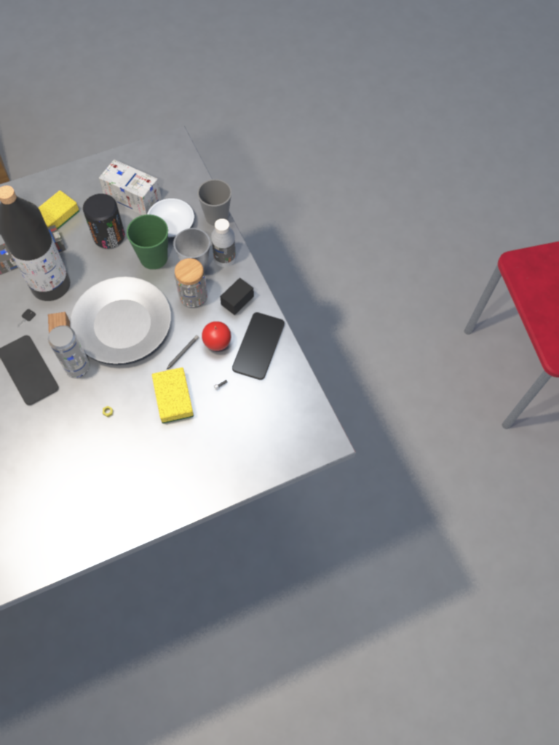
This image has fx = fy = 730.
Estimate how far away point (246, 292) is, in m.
1.570
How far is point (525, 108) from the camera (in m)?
3.154
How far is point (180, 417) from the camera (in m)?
1.467
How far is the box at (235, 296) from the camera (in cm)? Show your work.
True size ~ 7.3 cm
Endpoints: (224, 308), (248, 284)
Size in the image = sqrt((248 - 224)**2 + (308 - 284)**2) = 34 px
Distance from the camera = focal length * true size / size in the image = 730 * 7.3 / 34 = 156.7 cm
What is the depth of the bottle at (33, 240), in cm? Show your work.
True size ~ 8.5 cm
Endpoints: (9, 251), (49, 234)
Size in the image = sqrt((49 - 9)**2 + (251 - 234)**2) = 43 px
Distance from the camera = focal length * true size / size in the image = 730 * 8.5 / 43 = 144.3 cm
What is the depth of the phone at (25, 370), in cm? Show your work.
True size ~ 7.4 cm
Endpoints: (11, 378), (44, 361)
Size in the image = sqrt((44 - 11)**2 + (378 - 361)**2) = 37 px
Distance from the camera = focal length * true size / size in the image = 730 * 7.4 / 37 = 146.0 cm
